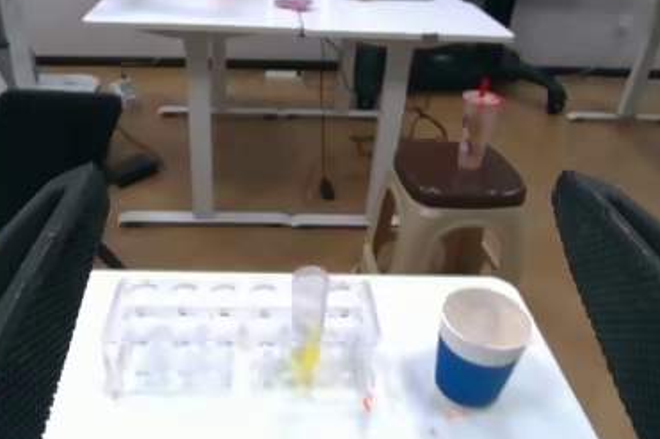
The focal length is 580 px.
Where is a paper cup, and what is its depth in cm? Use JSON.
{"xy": [488, 324], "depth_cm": 48.3}
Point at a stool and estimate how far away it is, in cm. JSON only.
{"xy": [456, 203], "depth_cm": 132.9}
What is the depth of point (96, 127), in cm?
118.4
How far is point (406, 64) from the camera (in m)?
1.709
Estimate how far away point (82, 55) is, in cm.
328.4
